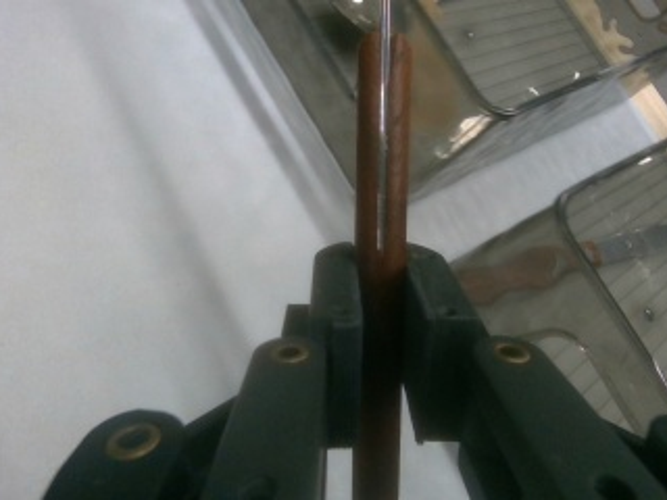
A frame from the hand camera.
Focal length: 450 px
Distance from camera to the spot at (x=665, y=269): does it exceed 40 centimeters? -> no
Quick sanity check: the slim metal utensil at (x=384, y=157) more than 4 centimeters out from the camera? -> yes
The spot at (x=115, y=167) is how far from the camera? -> about 15.7 centimeters
